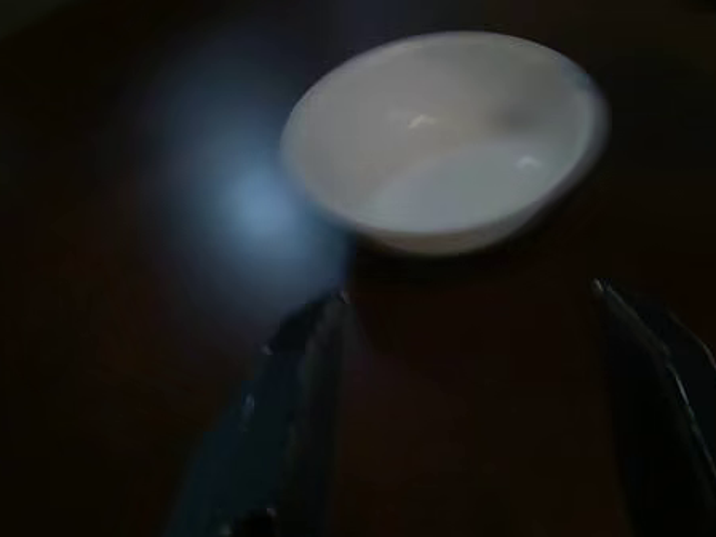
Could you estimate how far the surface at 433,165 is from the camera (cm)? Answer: 34.4 cm
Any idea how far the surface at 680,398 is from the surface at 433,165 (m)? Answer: 0.279 m
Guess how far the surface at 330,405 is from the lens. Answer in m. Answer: 0.096 m
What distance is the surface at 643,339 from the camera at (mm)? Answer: 86 mm
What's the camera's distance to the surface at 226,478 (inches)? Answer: 2.8 in
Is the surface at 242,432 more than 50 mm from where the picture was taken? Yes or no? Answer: yes
